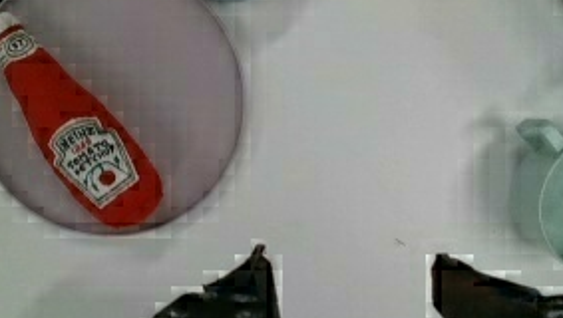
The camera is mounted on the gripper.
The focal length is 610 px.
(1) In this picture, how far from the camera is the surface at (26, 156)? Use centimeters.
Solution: around 52.0 centimeters
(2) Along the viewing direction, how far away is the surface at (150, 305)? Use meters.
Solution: around 0.553 meters
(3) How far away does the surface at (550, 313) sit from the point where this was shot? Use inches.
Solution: around 5.1 inches
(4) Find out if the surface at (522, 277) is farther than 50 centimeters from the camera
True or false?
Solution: true
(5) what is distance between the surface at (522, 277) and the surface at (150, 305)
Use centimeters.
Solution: around 34.9 centimeters
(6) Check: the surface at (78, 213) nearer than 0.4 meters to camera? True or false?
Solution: false
